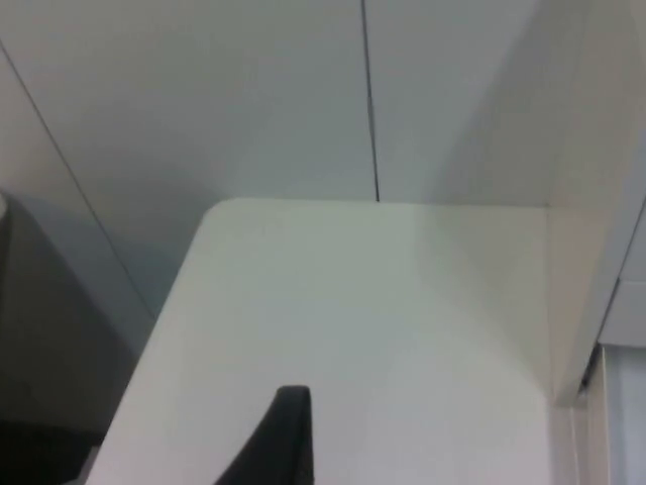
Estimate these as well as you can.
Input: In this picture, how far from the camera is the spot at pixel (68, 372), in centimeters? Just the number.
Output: 124.3
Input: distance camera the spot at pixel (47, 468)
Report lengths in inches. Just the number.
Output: 51.7
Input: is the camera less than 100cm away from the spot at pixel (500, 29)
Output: yes
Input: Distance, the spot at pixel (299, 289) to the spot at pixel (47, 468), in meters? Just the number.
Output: 0.938
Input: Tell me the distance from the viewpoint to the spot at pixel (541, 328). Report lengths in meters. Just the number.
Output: 0.607
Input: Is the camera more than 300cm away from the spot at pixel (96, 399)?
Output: no
